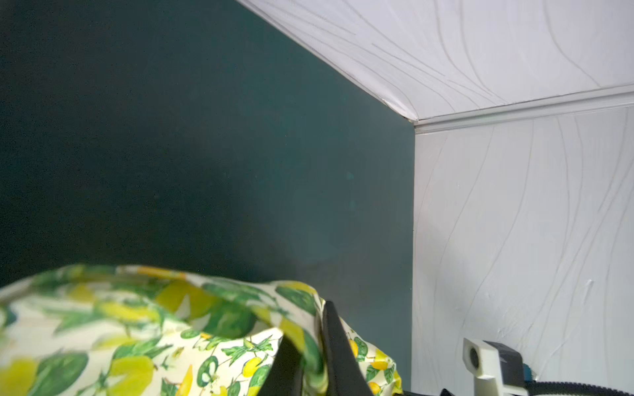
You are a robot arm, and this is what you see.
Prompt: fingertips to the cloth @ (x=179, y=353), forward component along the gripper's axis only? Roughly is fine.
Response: About 3 cm

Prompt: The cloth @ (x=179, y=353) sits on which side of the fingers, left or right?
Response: Left

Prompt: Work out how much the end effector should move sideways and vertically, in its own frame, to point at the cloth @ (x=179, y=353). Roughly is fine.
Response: 9 cm to the left, then 8 cm down

